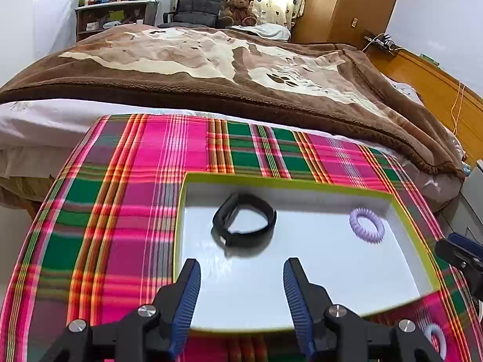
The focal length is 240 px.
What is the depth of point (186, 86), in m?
0.465
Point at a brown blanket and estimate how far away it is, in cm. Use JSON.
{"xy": [299, 98], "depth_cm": 67.4}
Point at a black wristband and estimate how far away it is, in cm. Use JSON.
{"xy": [249, 239], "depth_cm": 21.3}
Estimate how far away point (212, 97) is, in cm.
47.8
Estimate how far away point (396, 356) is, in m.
0.054
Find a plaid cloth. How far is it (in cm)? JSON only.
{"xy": [95, 257], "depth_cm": 18.1}
